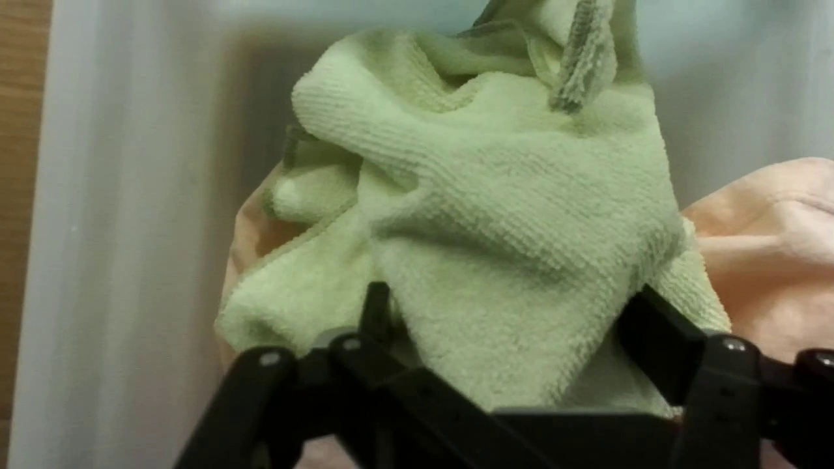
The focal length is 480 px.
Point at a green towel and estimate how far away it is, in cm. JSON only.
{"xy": [482, 199], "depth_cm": 14.3}
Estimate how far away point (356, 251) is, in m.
0.175
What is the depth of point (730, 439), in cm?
7.9
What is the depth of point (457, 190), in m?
0.145
